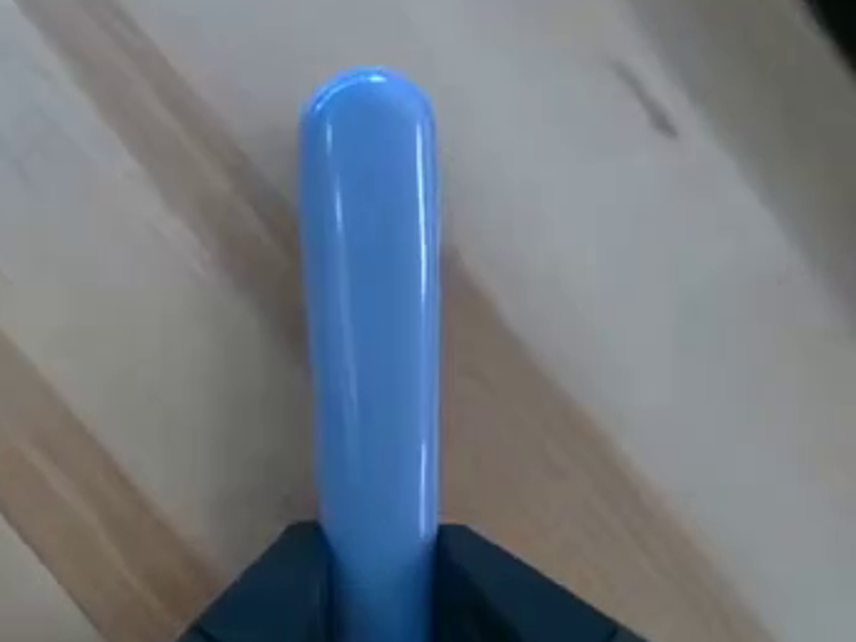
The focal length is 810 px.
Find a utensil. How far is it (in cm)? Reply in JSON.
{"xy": [368, 340], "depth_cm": 8.9}
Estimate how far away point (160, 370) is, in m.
0.11
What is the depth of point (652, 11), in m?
0.12
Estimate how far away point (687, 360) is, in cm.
11.5
